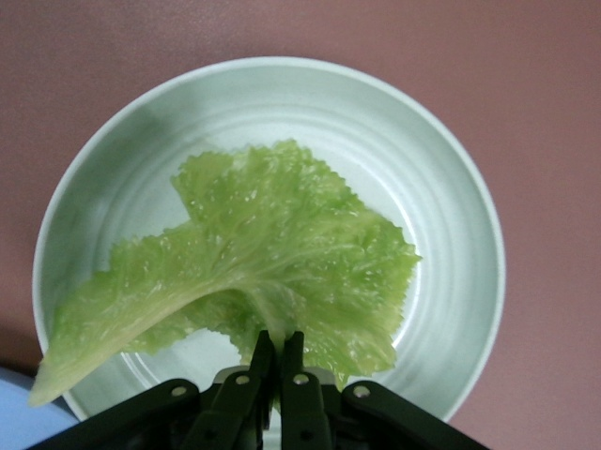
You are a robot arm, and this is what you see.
**Question:** does the lettuce @ (x=272, y=262) exceed 13 in in distance from the camera
**Answer:** No

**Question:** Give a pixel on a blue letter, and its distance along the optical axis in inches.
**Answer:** Not found

